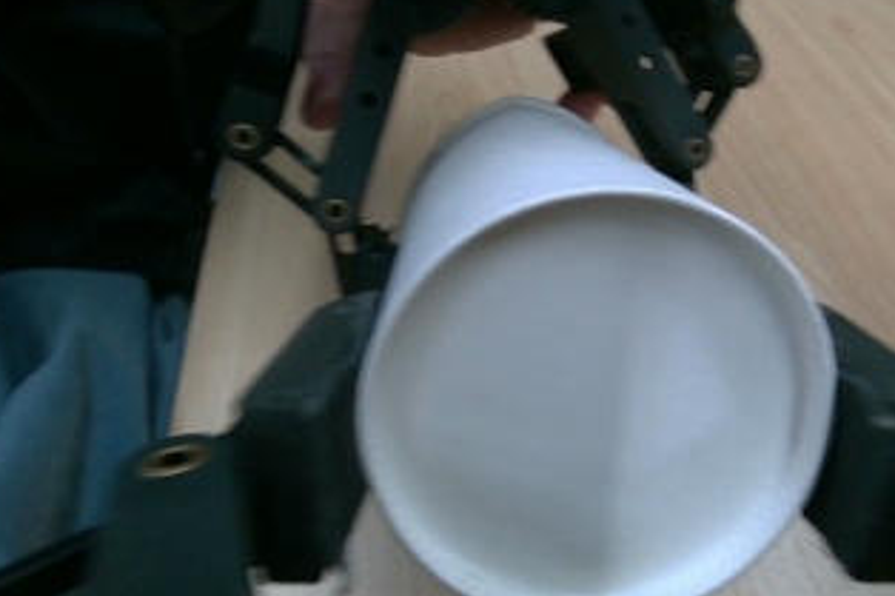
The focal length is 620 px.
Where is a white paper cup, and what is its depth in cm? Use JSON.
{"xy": [597, 380], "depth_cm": 7.1}
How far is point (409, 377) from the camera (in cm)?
7.0
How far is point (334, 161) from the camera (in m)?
0.13
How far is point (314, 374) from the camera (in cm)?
7.3
